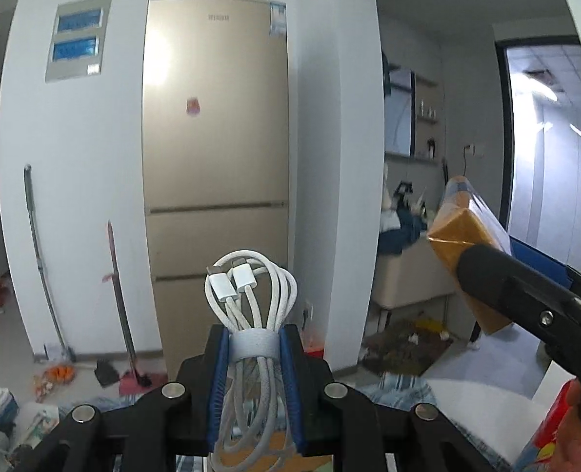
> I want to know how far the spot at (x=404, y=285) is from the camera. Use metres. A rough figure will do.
Measured from the camera, the spot at (x=404, y=285) is 1.5 m away.
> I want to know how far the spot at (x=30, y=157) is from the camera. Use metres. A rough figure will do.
Measured from the camera, the spot at (x=30, y=157) is 1.1 m away.
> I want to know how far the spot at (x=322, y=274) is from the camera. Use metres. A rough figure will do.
Measured from the camera, the spot at (x=322, y=274) is 1.5 m away.
